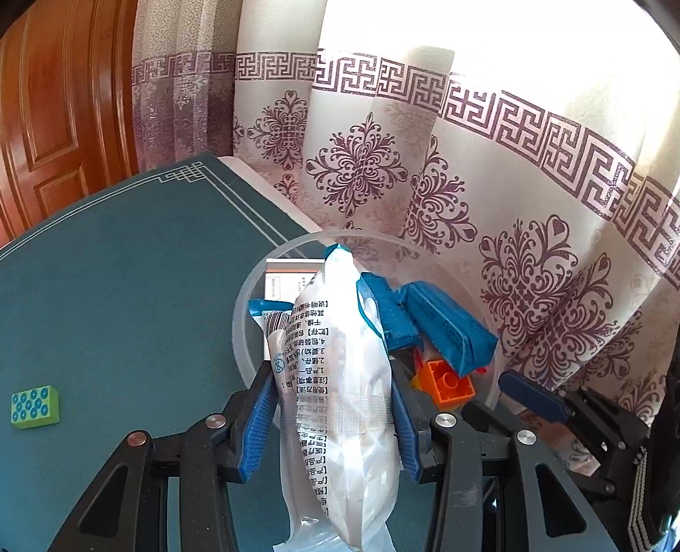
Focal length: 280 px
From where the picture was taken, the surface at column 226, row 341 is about twenty-one centimetres away.
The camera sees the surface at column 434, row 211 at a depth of twenty-six centimetres.
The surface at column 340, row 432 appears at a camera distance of eight centimetres.
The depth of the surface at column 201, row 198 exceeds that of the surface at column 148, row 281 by eleven centimetres.
